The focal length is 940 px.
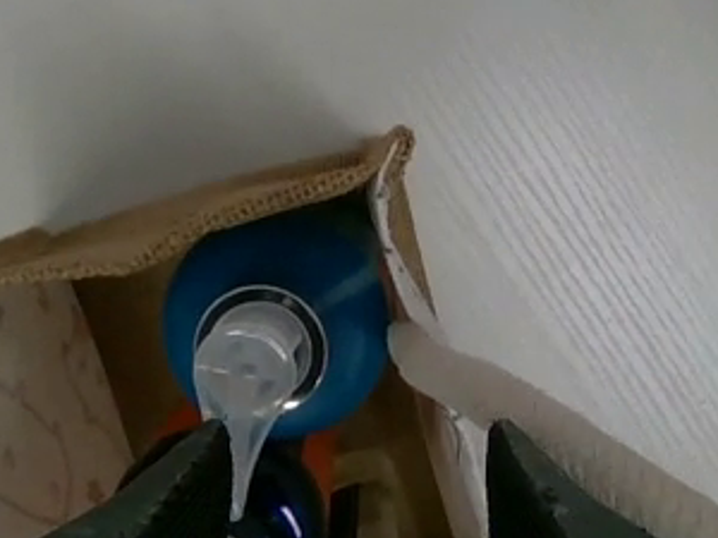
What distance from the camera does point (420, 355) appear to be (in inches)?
7.41

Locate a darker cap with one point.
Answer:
[278,524]

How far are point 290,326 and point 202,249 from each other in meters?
0.042

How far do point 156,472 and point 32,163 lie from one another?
0.261 meters

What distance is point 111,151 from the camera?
0.352 metres

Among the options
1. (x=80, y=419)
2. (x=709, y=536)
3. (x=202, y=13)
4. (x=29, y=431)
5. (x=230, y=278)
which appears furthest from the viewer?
(x=202, y=13)

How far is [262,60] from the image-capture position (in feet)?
1.139

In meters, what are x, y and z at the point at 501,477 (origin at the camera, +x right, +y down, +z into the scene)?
(0.018, 0.027, 0.120)

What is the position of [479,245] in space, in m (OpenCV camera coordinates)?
(0.046, -0.009, 0.356)

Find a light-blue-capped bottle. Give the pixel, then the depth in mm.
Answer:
[271,350], 178 mm

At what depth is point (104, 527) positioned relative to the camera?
98 millimetres

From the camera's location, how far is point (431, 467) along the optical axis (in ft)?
1.190

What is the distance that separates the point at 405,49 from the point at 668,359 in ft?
0.512

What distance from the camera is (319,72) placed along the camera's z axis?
1.141 ft

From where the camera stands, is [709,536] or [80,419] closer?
[709,536]

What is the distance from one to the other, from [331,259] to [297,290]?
1.4cm

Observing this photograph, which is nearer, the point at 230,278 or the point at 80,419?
the point at 230,278

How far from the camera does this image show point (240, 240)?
217 mm

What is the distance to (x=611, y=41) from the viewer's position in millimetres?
346

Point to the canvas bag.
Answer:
(92, 240)

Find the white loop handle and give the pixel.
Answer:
[570,460]
